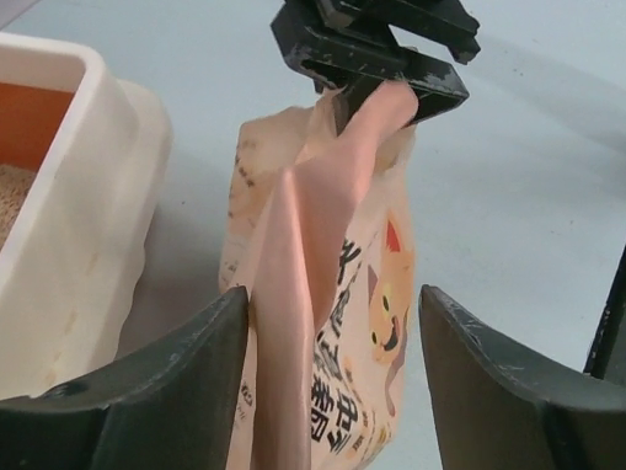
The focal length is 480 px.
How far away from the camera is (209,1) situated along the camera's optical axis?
58.9 centimetres

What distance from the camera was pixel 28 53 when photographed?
33.0cm

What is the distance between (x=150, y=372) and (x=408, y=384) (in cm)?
34.2

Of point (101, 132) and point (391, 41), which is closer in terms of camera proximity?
point (391, 41)

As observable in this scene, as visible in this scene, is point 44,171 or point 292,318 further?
point 44,171

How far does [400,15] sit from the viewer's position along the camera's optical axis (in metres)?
0.18

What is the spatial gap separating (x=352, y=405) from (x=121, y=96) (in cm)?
26.0

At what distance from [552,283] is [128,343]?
0.38 meters

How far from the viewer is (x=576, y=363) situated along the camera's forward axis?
1.330ft

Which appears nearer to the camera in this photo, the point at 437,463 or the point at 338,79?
the point at 338,79

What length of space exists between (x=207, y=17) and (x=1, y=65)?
0.922 ft

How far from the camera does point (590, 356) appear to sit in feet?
1.34

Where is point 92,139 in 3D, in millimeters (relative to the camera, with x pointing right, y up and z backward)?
(-139, 60, -311)

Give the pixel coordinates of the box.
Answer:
[53,258]

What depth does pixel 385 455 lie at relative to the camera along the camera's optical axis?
0.37 metres

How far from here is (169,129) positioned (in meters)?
0.38

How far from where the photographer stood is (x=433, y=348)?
133 mm

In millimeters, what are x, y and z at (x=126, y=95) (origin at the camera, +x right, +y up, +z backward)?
(-135, 101, -354)
